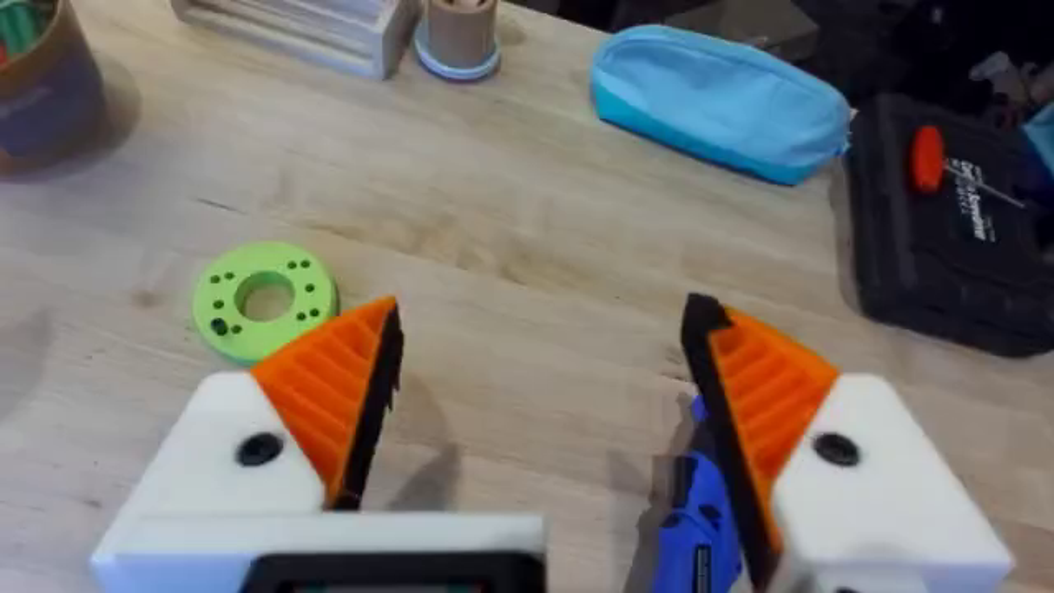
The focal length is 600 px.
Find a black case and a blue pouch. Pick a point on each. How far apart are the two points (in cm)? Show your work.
Black case: at (954, 214), depth ≈ 51.6 cm
Blue pouch: at (723, 99), depth ≈ 52.5 cm
Difference across the image ≈ 22.1 cm
Depth difference = 52.5 - 51.6 = 0.9 cm
Distance = √(difference across the image² + depth difference²) = √(22.1² + 0.9²) = 22.1 cm
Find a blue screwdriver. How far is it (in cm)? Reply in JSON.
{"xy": [700, 511], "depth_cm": 38.7}
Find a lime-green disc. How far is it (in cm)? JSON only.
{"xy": [264, 297], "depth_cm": 41.9}
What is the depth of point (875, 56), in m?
2.066
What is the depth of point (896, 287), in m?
0.483
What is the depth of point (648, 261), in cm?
50.5
